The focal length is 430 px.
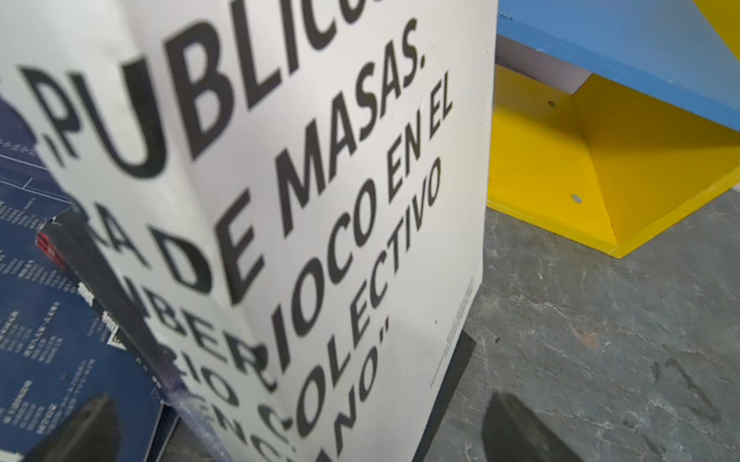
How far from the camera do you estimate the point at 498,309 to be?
335mm

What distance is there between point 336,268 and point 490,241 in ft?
0.953

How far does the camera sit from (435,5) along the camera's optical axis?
11.9 centimetres

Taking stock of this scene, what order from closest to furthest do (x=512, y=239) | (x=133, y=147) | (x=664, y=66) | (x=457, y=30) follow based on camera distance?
(x=133, y=147) → (x=457, y=30) → (x=664, y=66) → (x=512, y=239)

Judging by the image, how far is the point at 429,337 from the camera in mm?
182

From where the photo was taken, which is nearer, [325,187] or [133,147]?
[133,147]

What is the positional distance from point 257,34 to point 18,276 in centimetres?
21.5

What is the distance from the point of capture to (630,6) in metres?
0.343

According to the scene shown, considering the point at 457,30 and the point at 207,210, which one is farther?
the point at 457,30

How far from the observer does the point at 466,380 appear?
0.969ft

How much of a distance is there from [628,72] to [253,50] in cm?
28.9

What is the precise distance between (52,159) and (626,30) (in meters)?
0.356

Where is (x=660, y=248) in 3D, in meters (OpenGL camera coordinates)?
(0.257, -0.010, -0.447)

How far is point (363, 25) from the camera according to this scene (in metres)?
0.087

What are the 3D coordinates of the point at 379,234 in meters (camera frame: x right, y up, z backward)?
(0.002, 0.000, -0.117)

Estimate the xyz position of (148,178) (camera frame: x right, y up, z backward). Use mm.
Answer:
(-28, 6, -50)

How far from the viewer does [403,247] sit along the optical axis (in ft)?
0.441

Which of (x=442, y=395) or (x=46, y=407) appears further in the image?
(x=442, y=395)

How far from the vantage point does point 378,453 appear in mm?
153

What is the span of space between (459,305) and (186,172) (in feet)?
0.610

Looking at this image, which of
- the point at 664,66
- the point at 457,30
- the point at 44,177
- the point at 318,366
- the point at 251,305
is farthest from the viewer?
the point at 664,66

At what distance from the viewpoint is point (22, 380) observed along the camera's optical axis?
0.566ft

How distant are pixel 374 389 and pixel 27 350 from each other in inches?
6.32
